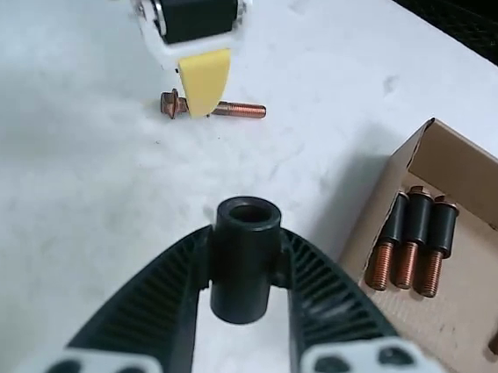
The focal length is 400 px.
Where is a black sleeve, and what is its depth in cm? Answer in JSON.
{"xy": [243, 266], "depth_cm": 12.2}
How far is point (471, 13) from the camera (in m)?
0.584
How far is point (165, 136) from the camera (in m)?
0.257
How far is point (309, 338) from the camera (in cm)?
8.5
